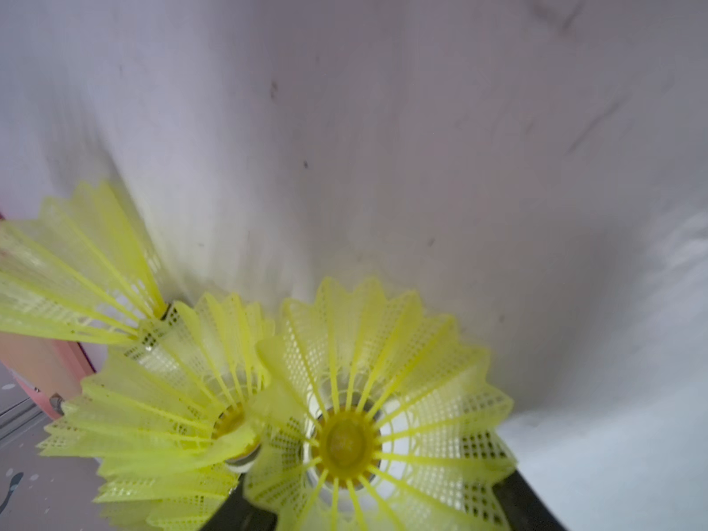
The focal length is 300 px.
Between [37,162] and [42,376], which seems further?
[42,376]

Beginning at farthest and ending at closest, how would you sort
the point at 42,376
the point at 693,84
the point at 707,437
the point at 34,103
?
the point at 42,376 → the point at 34,103 → the point at 707,437 → the point at 693,84

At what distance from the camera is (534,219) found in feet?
0.198

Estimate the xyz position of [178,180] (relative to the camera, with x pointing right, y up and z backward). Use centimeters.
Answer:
(-6.4, 2.9, -11.3)

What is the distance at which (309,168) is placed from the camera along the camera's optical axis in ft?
0.272

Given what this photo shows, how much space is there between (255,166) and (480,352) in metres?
0.084

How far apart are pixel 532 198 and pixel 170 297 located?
16.7 cm

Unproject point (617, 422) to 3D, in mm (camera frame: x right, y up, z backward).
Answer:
(67, -37, -71)

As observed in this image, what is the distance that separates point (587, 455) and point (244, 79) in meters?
0.136

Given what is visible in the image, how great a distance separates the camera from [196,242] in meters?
0.126

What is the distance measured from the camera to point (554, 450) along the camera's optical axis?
85mm

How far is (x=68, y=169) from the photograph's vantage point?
0.496 feet

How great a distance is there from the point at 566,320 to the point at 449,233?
0.033 m

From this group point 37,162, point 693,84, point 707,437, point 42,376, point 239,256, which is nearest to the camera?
point 693,84

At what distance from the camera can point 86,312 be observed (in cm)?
12.8

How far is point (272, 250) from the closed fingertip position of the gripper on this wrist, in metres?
0.067

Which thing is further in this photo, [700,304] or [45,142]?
[45,142]

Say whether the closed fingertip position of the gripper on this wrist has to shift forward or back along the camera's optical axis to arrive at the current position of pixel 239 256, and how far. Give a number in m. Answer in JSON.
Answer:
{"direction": "forward", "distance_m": 0.022}

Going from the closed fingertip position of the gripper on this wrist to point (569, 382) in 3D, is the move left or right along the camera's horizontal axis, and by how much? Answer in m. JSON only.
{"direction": "right", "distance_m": 0.048}

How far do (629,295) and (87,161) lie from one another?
0.197m

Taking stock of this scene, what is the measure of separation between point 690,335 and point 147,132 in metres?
0.161

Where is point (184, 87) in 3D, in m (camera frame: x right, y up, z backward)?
(-0.050, 0.049, -0.092)

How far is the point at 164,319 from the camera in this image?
14.8 centimetres

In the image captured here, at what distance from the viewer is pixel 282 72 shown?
2.93 inches

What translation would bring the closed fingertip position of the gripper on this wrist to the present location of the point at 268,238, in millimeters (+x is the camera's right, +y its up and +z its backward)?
(-36, 59, -9)

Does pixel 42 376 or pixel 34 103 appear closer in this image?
pixel 34 103

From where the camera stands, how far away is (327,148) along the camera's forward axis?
7.7cm
